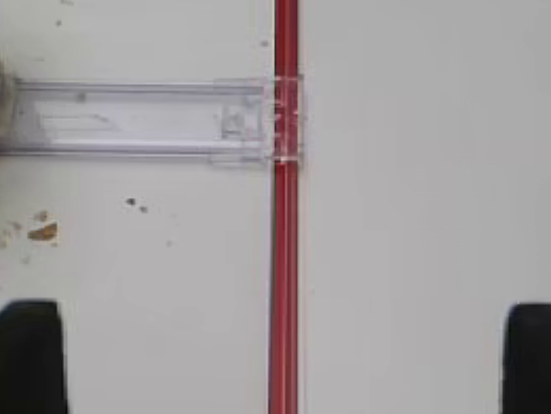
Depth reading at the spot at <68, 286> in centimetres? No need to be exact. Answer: Roughly 34 cm from the viewpoint.
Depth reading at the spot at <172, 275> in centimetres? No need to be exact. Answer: Roughly 34 cm from the viewpoint.
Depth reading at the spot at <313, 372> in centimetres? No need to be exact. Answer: Roughly 32 cm from the viewpoint.
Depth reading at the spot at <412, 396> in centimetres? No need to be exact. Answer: Roughly 32 cm from the viewpoint.
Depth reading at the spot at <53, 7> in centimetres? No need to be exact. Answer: Roughly 40 cm from the viewpoint.
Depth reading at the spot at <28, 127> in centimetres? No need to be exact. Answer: Roughly 37 cm from the viewpoint.
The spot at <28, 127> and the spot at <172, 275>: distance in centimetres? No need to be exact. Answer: Roughly 8 cm.
